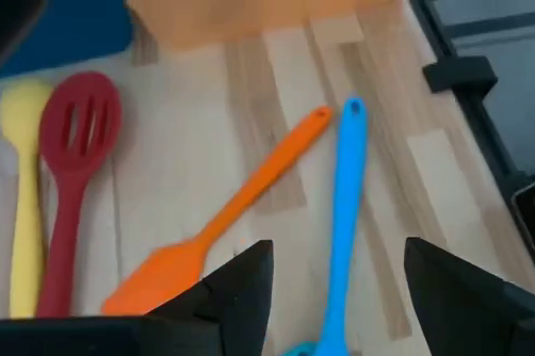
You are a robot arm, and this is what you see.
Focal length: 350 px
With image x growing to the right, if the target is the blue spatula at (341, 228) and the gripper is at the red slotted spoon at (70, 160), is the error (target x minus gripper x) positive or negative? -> positive
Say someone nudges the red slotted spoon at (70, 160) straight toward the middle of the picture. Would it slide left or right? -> right
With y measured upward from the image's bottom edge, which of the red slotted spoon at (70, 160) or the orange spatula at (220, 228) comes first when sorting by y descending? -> the red slotted spoon
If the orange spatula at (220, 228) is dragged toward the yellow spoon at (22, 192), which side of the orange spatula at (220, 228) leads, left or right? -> left
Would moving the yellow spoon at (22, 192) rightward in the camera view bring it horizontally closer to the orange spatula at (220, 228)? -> yes
